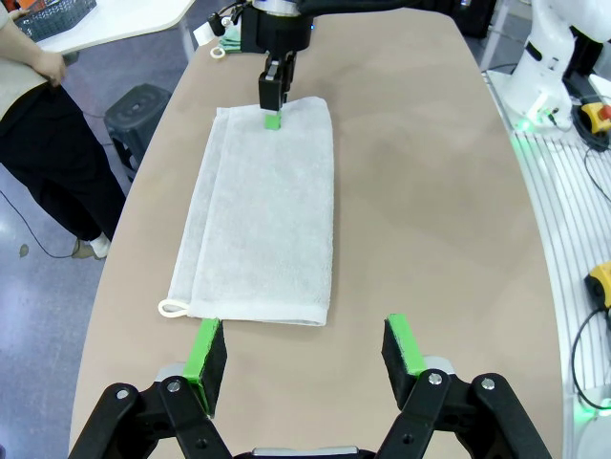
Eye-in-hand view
Question: Checking: how far is pixel 512,362 from my camera right now in cm?
Answer: 33

Question: Checking: how far is the mint green towel at 229,40 from my camera right now in cm?
Answer: 63

Question: Checking: how far is the dark lattice basket at 58,17 from my camera right now in cm?
Answer: 78

Question: Checking: how far is pixel 193,135 from my camera right now in cm?
Answer: 51

Question: Checking: how far is the cream-white towel at 263,216 from my camera right now in cm?
Answer: 43

